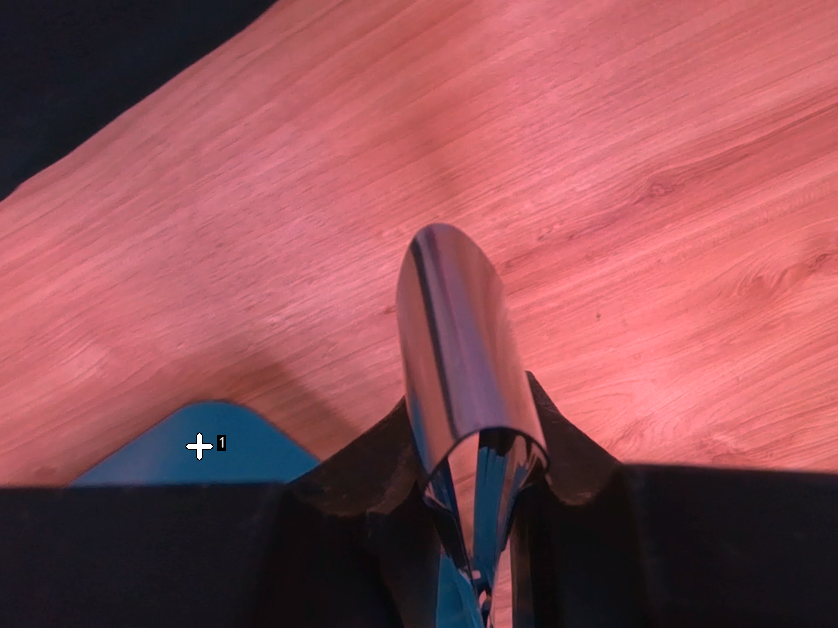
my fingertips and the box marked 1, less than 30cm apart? Yes
